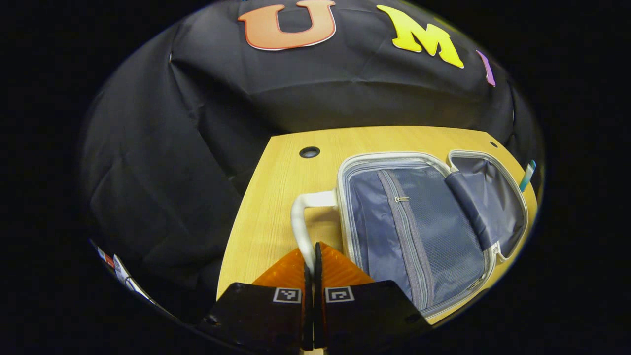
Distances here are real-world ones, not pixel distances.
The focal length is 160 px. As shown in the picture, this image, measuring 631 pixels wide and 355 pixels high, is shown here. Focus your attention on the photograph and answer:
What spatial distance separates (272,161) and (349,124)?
0.265 metres

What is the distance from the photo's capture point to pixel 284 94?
366mm

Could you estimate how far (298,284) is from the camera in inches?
2.98

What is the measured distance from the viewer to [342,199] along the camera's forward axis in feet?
0.596

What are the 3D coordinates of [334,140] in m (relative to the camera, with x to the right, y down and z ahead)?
(0.055, -0.124, 0.423)

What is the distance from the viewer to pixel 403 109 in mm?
391

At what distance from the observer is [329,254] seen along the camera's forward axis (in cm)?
11.7

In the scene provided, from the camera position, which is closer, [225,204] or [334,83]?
[334,83]

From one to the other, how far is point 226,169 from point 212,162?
0.066 meters

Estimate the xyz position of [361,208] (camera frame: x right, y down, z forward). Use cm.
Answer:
(6.0, 4.3, 19.2)

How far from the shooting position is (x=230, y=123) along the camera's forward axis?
0.404 m

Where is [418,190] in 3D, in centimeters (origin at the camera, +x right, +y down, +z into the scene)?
(16.0, 2.0, 20.2)

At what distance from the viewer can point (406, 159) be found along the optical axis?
9.13 inches

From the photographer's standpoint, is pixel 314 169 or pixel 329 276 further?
pixel 314 169

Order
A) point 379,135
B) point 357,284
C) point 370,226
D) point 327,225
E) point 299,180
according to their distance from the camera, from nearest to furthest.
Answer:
point 357,284
point 370,226
point 327,225
point 299,180
point 379,135

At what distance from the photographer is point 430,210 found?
17.5 cm

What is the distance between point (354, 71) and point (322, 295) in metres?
0.485

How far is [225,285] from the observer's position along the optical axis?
0.538 ft

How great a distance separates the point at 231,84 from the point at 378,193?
47.9 centimetres

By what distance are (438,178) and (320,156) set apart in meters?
0.274

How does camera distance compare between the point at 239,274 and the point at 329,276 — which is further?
the point at 239,274

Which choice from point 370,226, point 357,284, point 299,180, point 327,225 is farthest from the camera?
point 299,180

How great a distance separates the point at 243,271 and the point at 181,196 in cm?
31.8
